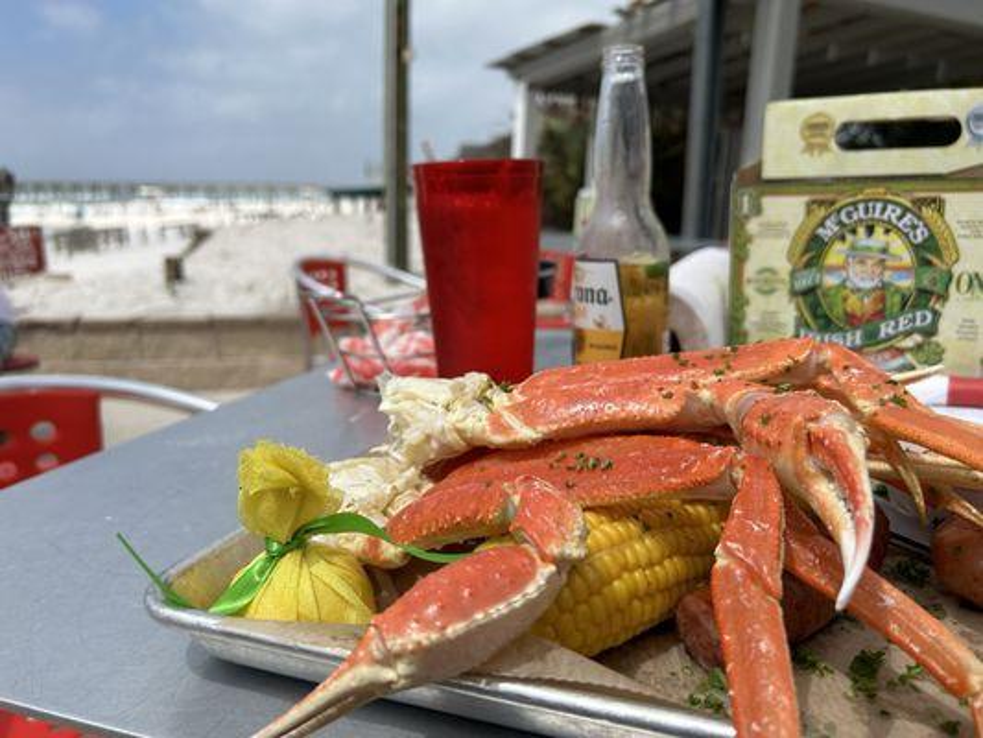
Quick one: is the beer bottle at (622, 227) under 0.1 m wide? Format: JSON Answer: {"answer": true}
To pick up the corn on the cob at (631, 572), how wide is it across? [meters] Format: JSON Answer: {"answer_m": 0.054}
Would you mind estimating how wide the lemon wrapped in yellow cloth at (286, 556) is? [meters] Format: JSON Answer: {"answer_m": 0.059}
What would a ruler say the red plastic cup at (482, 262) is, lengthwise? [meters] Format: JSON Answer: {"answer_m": 0.137}
